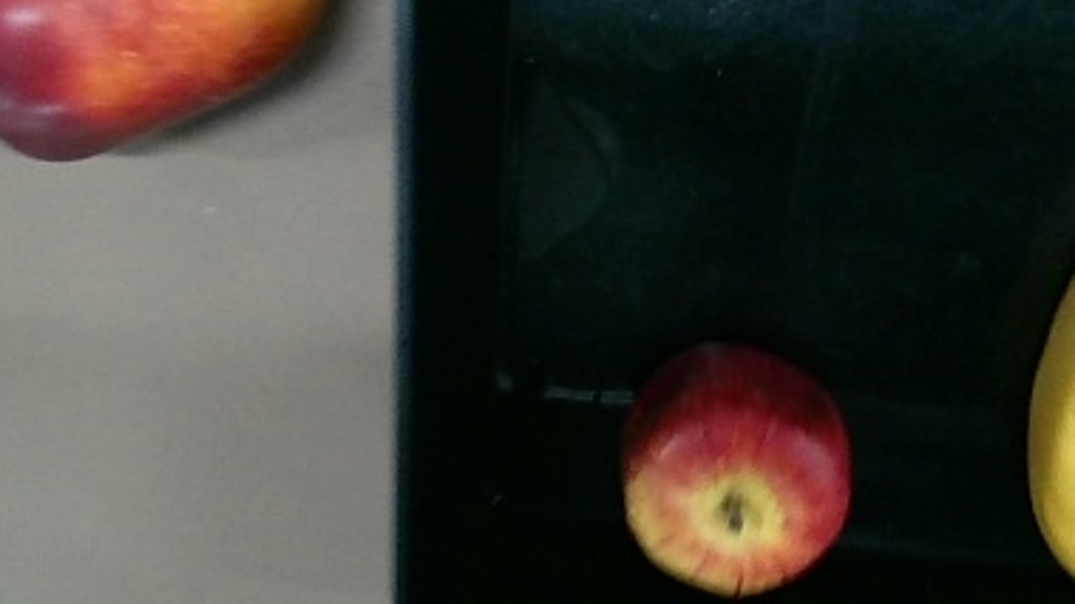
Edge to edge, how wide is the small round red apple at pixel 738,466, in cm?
6.6cm.
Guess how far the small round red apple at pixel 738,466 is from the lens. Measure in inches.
12.3in.
